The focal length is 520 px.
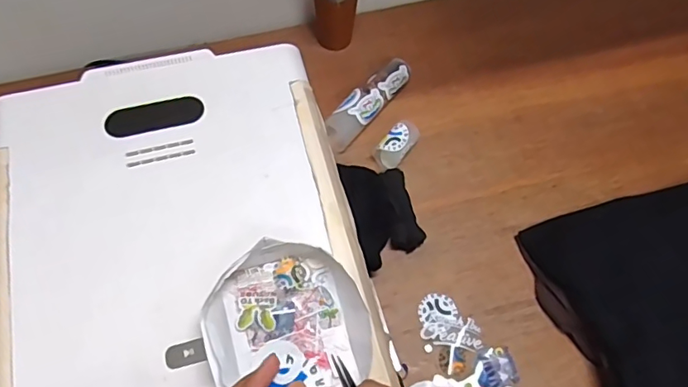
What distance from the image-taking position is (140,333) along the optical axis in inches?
22.02

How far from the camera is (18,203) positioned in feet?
2.013

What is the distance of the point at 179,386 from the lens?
53.2cm

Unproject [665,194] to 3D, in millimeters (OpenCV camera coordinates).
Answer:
(547, 2, 869)

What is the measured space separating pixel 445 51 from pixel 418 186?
28.8 centimetres

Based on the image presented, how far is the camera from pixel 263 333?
0.549 m

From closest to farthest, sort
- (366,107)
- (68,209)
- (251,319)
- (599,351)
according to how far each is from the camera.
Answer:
(251,319), (68,209), (599,351), (366,107)

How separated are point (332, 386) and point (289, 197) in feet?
0.735

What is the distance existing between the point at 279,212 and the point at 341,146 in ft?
0.817

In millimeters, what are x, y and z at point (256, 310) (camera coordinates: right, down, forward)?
(-92, 124, 549)

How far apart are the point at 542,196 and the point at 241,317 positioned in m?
0.520

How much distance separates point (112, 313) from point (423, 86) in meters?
0.611

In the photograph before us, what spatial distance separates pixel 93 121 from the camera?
0.661 m

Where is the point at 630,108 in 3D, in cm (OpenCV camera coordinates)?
(49.1, -14.5, 87.6)

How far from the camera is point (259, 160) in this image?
649 mm

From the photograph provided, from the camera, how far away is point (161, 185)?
0.632 m

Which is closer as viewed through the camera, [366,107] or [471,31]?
[366,107]

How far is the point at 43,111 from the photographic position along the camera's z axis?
2.187ft

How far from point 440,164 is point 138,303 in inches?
19.30

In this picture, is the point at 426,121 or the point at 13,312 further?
the point at 426,121

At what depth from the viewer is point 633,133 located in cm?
87.2

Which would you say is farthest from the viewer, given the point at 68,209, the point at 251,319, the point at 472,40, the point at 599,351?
the point at 472,40
